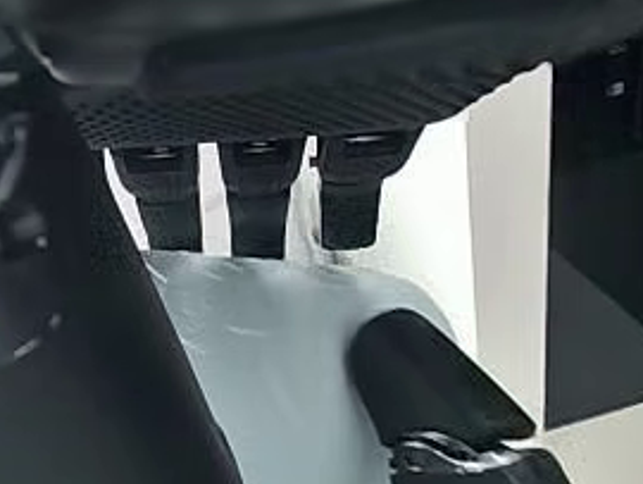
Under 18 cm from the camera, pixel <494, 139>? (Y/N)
N

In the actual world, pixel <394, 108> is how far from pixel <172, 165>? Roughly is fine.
about 6 cm

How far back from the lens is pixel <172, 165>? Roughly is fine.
about 13 cm

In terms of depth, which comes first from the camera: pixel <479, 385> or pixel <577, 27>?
pixel <577, 27>

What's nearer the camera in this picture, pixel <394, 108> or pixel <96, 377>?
pixel <96, 377>

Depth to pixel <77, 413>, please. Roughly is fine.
about 6 cm

